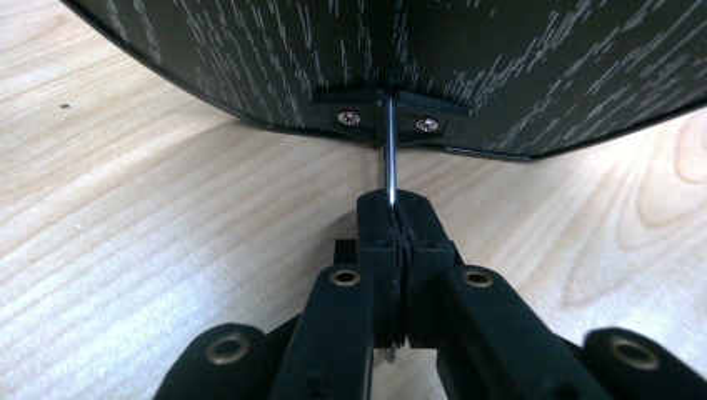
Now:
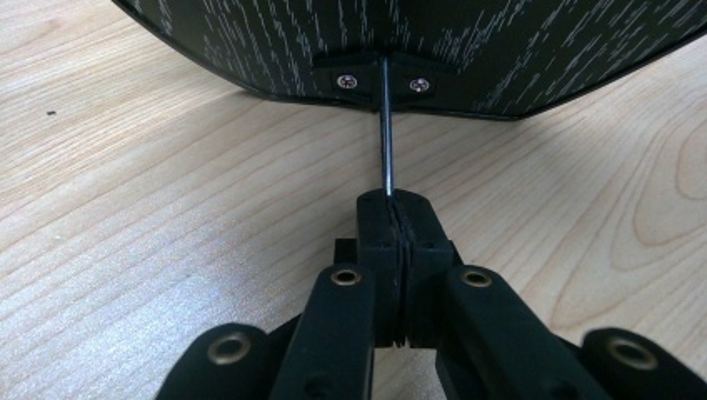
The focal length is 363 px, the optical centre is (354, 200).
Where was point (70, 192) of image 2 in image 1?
[89, 183]
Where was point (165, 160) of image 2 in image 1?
[181, 151]
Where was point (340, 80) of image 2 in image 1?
moved
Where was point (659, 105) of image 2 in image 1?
hidden
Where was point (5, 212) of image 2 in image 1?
[26, 203]
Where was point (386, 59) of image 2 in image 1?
moved
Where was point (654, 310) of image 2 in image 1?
[660, 286]
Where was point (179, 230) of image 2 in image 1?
[199, 218]
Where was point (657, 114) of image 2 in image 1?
hidden
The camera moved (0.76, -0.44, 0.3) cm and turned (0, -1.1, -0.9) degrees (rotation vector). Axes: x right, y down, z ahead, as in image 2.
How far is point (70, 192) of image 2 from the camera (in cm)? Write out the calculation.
Same point in image 1: (89, 183)
Lens distortion: small
With the camera's turn undone = (89, 183) rotated by (0, 1.1, 0.9) degrees = (100, 179)
Parallax in x = 100 - 70 = 30 px
Pixels from centre = 100 - 354 = -254 px
Depth = (focal length * move right - pixels from centre * move ahead) / parallax = (363 * 0.76 - (-254) * 0.3) / 30 = (275.88 - (-76.2)) / 30 = 352.08 / 30 = 11.7 cm
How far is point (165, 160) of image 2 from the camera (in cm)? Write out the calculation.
Same point in image 1: (181, 151)
Lens distortion: small
With the camera's turn undone = (181, 151) rotated by (0, 1.1, 0.9) degrees = (190, 149)
Parallax in x = 190 - 165 = 25 px
Pixels from centre = 190 - 354 = -164 px
Depth = (focal length * move right - pixels from centre * move ahead) / parallax = (363 * 0.76 - (-164) * 0.3) / 25 = (275.88 - (-49.2)) / 25 = 325.08 / 25 = 13.0 cm
